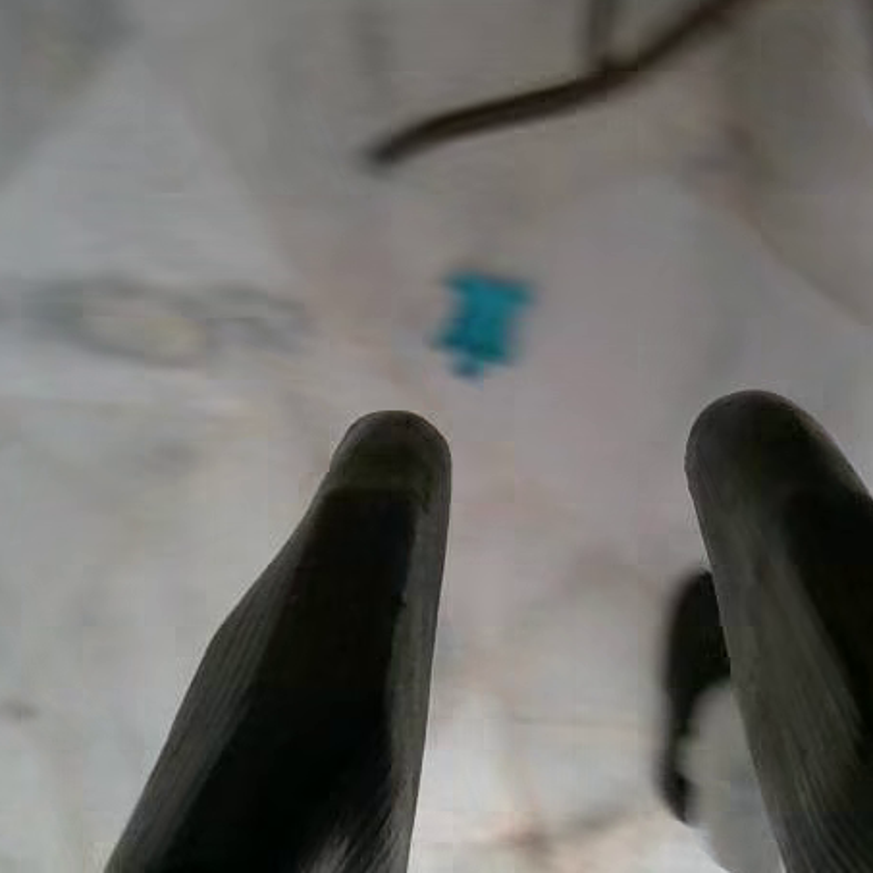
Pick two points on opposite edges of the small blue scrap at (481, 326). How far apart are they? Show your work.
Real size ≈ 9.8 cm
Endpoints: (470, 379), (492, 275)
Size in the image = √((492 − 470)² + (379 − 275)²) = 106 px
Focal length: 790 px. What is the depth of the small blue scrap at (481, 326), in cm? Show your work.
Depth = focal length × real size / size in the image = 790 × 9.8 / 106 = 73.0 cm
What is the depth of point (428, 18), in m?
0.766
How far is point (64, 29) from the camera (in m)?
0.772
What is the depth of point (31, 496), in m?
0.707
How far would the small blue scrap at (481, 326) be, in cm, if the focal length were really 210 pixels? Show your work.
Depth = focal length × real size / size in the image = 210 × 9.8 / 106 = 19.4 cm
